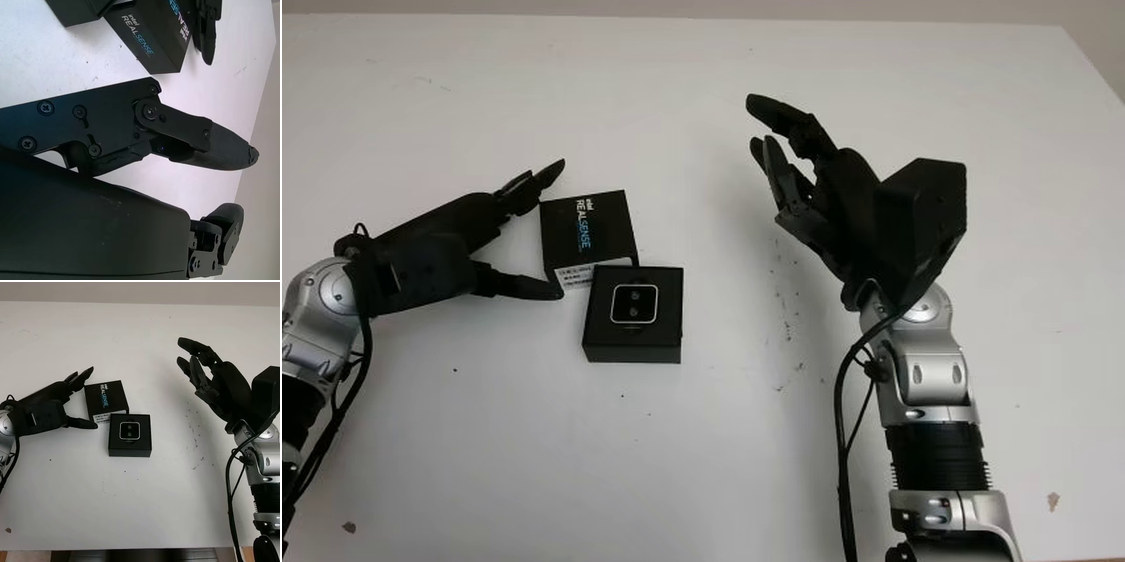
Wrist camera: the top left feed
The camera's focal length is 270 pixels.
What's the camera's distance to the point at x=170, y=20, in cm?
~27.7 centimeters.
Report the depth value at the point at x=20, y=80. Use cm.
~19.6 centimeters.
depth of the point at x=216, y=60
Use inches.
~18.0 inches.
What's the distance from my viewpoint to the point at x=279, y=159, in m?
~0.794 meters.
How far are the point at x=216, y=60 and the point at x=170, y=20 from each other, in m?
~0.208 meters.
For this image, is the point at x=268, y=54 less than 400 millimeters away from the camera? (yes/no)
No.
